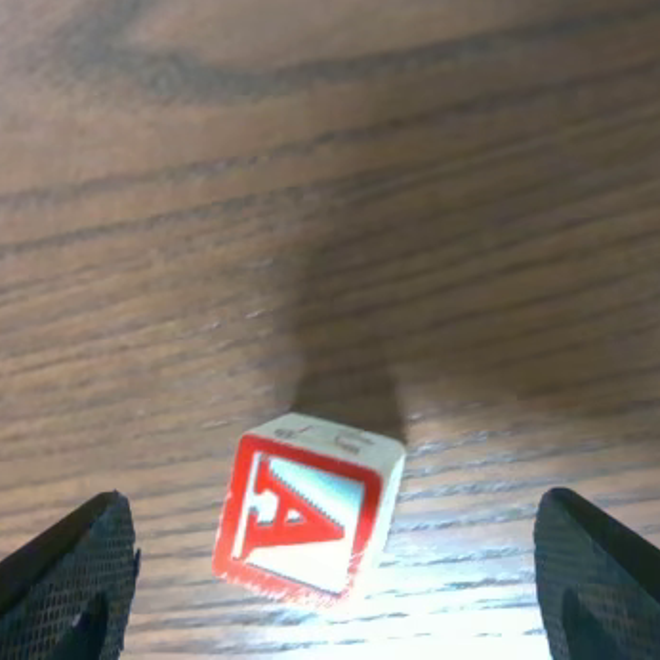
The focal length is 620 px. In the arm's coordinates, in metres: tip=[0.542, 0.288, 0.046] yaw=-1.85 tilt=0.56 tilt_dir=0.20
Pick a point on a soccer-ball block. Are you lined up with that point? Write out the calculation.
Soccer-ball block: pixel (309, 498)
Going straight down, the gripper lands at: (358, 508)
Offset right in the picture ≈ -0.009 m
Offset up in the picture ≈ 0.000 m
Picture right, in the arm's axes = (cos(yaw), sin(yaw)) = (cos(-1.85), sin(-1.85)) = (-0.276, -0.961)
Picture up, in the arm's axes = (-sin(yaw), cos(yaw)) = (0.961, -0.276)
Move = offset right * picture right + offset up * picture up = -0.009 * (-0.276, -0.961) + 0.000 * (0.961, -0.276) = (0.002, 0.009) m
New position = tip + move = (0.542, 0.288) + (0.002, 0.009) = (0.544, 0.297) m
Length of the move = sqrt(0.002^2 + 0.009^2) = 0.009 m
Lined up (within 0.02 m)? 0.009 < 0.02, so yes
